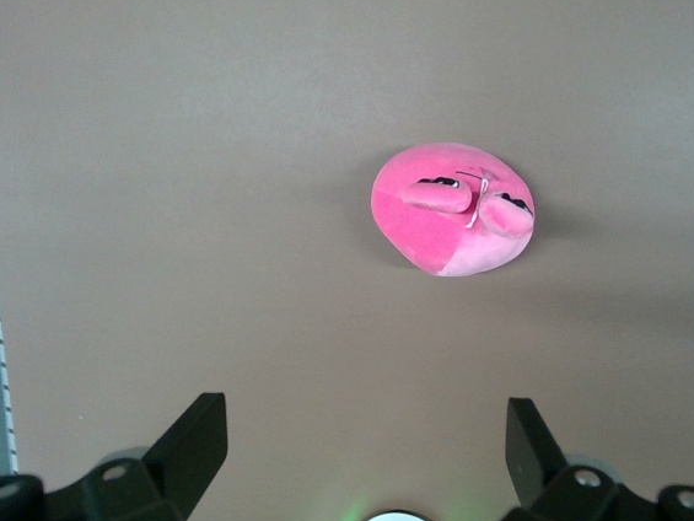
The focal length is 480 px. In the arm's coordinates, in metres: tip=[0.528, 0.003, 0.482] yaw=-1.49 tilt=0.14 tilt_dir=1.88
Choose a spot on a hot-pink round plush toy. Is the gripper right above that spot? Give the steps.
Hot-pink round plush toy: pixel (451, 205)
Spot straight below the gripper: (432, 264)
Error right in the image ≈ 0.022 m
Error up in the image ≈ 0.065 m
Image right, in the arm's axes = (cos(yaw), sin(yaw)) = (cos(-1.49), sin(-1.49)) = (0.081, -0.997)
Image up, in the arm's axes = (-sin(yaw), cos(yaw)) = (0.997, 0.081)
Move = error right * image right + error up * image up = 0.022 * (0.081, -0.997) + 0.065 * (0.997, 0.081) = (0.067, -0.017) m
Target = tip + move = (0.528, 0.003) + (0.067, -0.017) = (0.595, -0.014) m
Distance to move = sqrt(0.067^2 + (-0.017)^2) = 0.069 m
Lined up (within 0.02 m)? 0.069 >= 0.02, so no
